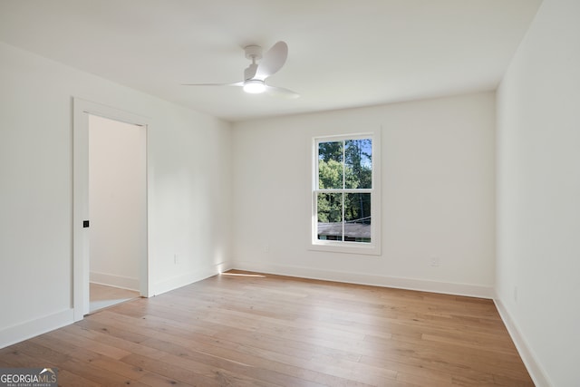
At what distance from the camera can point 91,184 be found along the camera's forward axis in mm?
4797

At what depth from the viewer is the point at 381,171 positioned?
14.8 feet

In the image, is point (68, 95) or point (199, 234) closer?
point (68, 95)

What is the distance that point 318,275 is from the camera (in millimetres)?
4906

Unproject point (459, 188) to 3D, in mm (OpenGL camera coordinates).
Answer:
(2091, 67, -4094)

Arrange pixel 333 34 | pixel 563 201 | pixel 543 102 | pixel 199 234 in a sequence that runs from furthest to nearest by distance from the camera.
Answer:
pixel 199 234, pixel 333 34, pixel 543 102, pixel 563 201

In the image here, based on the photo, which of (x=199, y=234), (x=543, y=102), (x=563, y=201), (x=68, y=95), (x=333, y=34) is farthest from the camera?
(x=199, y=234)

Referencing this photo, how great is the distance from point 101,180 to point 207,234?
65.6 inches

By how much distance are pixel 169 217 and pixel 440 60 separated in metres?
3.60

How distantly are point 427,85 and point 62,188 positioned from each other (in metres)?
3.89

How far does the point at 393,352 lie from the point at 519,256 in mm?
1286

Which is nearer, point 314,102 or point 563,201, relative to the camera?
point 563,201

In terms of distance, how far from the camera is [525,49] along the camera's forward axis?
101 inches

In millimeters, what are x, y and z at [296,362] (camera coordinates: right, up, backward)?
(50, -1251, -2457)

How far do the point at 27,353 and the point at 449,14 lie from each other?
13.0ft

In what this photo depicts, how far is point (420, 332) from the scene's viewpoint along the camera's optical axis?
299 cm

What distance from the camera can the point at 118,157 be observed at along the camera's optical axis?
4.48 metres

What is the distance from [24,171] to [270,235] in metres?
3.25

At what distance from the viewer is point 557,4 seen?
183 centimetres

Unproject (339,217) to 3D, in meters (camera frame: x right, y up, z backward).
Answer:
(0.73, -0.36, -4.90)

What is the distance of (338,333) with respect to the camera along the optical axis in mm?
2967

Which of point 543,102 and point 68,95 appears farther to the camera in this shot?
point 68,95

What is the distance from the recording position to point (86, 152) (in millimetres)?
3326
